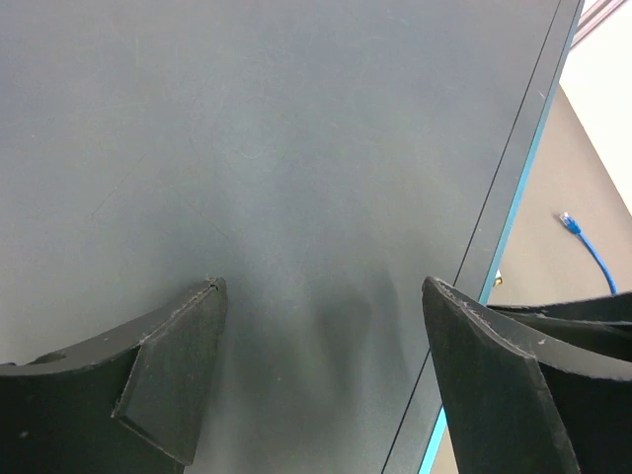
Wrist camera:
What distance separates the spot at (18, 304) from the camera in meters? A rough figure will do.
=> 0.13
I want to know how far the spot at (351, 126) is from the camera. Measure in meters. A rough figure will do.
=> 0.19
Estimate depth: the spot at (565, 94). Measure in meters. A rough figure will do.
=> 0.77
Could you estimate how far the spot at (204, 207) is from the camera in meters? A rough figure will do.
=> 0.16
